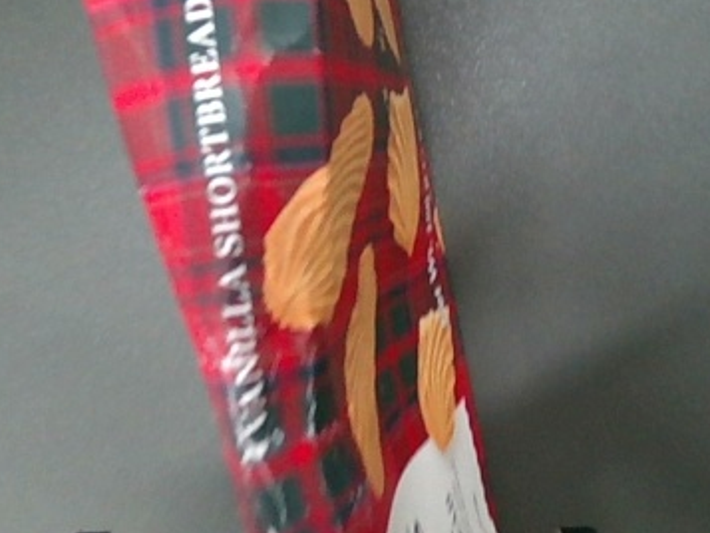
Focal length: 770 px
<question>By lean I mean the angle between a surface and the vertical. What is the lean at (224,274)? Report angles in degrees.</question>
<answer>86°</answer>
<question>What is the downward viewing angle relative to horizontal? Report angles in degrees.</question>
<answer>80°</answer>
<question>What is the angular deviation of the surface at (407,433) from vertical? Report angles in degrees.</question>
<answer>12°</answer>
